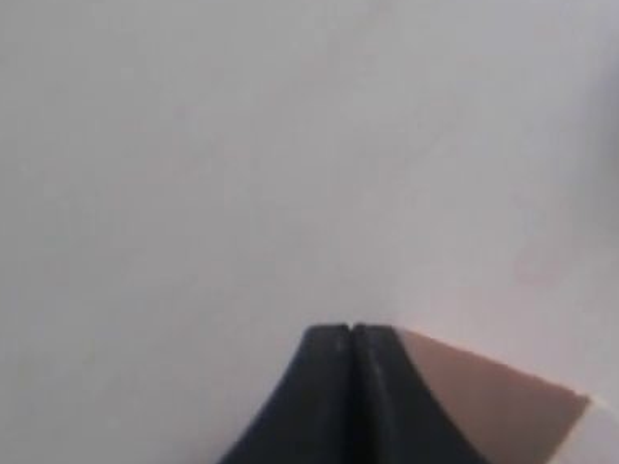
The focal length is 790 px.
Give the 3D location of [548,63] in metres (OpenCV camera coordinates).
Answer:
(0.061, -0.043, 0.197)

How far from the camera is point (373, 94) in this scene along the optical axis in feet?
0.609

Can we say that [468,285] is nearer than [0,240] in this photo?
No

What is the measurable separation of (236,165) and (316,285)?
0.109 ft

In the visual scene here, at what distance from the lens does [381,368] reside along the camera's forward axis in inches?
3.98

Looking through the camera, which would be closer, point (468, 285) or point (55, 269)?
point (55, 269)

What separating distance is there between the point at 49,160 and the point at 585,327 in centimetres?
13.4

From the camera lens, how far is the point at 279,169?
7.10 inches

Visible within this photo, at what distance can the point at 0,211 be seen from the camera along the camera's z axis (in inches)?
6.55

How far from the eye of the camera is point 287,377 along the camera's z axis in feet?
0.326

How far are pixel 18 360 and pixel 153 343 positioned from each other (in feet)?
0.087

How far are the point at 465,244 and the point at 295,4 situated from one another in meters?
0.070

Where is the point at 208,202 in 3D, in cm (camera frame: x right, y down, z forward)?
(-2.2, -0.7, 17.7)

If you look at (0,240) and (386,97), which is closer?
(0,240)

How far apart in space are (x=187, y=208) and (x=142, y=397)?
0.134 feet

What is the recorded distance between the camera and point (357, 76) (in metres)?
0.185

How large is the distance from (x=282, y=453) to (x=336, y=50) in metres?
0.120

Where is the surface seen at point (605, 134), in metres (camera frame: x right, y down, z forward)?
(0.077, -0.025, 0.201)

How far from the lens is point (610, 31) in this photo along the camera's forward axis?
202mm

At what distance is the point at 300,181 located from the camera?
182mm

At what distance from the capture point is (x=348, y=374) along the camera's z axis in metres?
0.100
